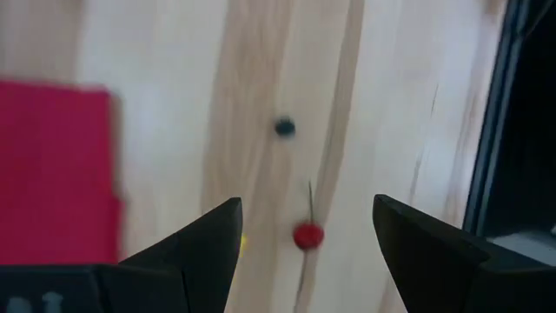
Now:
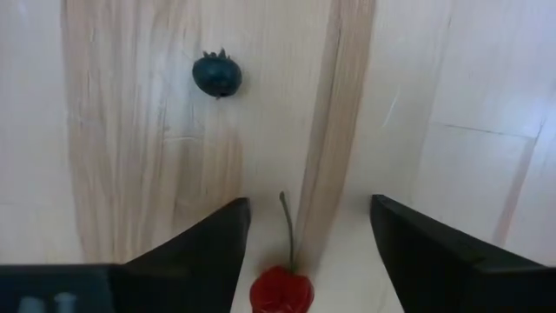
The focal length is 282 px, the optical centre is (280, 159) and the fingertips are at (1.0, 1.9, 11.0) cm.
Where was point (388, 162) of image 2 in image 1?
[354, 174]
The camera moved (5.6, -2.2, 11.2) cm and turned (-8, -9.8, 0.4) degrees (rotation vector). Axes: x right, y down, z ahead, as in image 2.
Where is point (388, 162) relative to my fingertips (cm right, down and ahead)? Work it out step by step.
In image 1: (354, 174)
Lens distortion: small
With the camera's turn undone = (354, 174) rotated by (8, 9.8, -0.4) degrees = (409, 133)
Parallax in y = 133 − 162 = -29 px
Pixels from centre = 133 − 159 = -26 px
Depth = (focal length × move down − pixels from centre × move ahead) / parallax = (282 × (-2.2) − (-26) × 11.2) / (-29) = (-620.4 − (-291.2)) / (-29) = -329.2 / (-29) = 11.4 cm
Right of the camera = (x − centre x) × depth / focal length = (388 − 280) × 11.4 / 282 = 4.4 cm
Down from the camera = (y − centre y) × depth / focal length = (162 − 159) × 11.4 / 282 = 0.1 cm
From the fingertips = (right, down, depth) − fingertips = (4.4, 0.1, 11.4) − (1.0, 1.9, 11.0) = (3.4, -1.8, 0.4) cm
Between the fingers? maybe
